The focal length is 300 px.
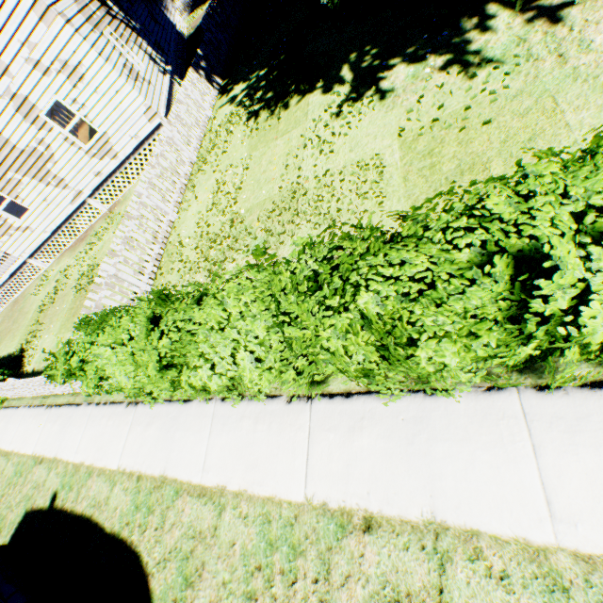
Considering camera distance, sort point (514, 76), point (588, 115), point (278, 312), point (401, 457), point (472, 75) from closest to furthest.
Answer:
point (278, 312) → point (401, 457) → point (588, 115) → point (514, 76) → point (472, 75)

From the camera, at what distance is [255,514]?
3.63 metres

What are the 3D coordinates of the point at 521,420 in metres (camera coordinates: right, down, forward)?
(1.95, 1.05, 2.67)

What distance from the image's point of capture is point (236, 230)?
6.84 metres

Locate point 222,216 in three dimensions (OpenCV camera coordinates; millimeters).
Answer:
(-1948, -2111, 7465)

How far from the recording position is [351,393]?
3.63 meters

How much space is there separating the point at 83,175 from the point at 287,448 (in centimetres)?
1418

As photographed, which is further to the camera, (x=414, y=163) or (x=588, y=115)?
(x=414, y=163)

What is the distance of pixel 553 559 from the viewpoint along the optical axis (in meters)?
2.23

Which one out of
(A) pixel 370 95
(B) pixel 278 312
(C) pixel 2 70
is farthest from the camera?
(C) pixel 2 70

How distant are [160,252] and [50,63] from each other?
302 inches

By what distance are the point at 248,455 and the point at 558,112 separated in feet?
19.6

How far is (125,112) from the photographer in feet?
36.3

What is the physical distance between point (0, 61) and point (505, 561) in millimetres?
16089

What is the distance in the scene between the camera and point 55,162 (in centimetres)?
1182

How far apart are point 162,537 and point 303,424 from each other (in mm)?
2693

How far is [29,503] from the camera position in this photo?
21.5 feet

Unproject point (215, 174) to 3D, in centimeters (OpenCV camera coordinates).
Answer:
(-252, -371, 882)

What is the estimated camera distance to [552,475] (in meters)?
2.42

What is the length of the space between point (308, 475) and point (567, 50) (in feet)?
21.4

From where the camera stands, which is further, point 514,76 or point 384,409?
point 514,76

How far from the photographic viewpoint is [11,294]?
16281 mm

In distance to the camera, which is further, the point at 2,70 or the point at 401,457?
the point at 2,70
